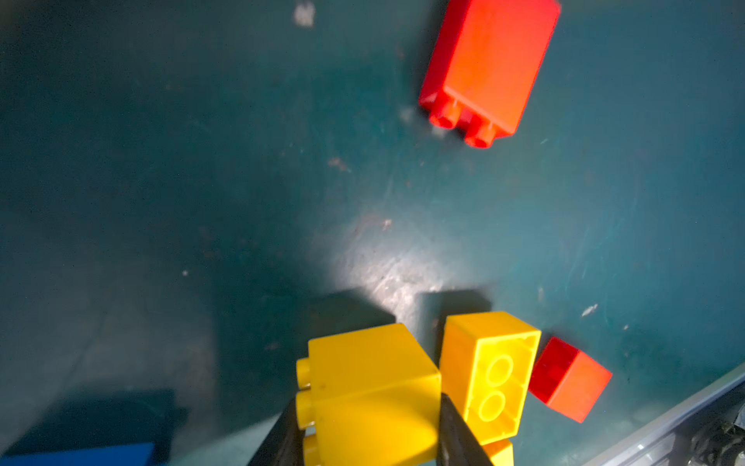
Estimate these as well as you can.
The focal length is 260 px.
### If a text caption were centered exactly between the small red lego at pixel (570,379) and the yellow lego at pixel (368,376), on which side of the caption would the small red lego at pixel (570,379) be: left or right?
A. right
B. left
A.

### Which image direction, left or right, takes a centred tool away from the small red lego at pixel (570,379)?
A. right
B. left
B.

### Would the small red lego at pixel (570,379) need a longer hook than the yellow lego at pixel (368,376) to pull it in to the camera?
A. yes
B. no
A.

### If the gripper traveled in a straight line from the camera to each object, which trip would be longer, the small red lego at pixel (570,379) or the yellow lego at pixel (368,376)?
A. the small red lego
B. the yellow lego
A.

